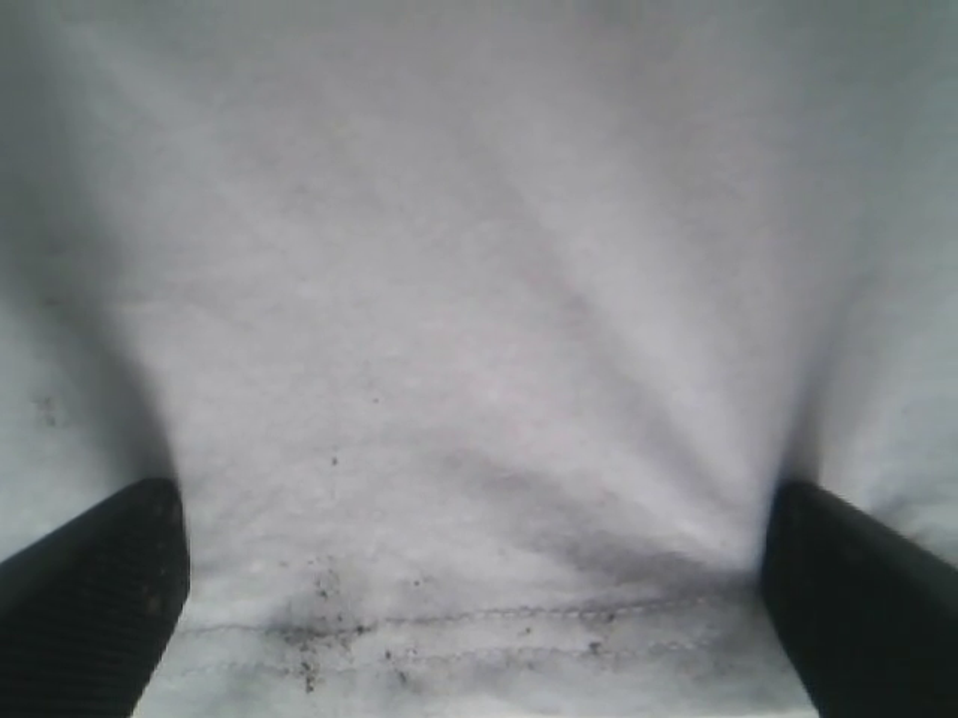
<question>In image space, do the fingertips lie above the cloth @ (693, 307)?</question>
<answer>No.</answer>
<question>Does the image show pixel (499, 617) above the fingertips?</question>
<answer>No.</answer>
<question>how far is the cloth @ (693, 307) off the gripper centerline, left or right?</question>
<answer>Right: 1.2in.</answer>
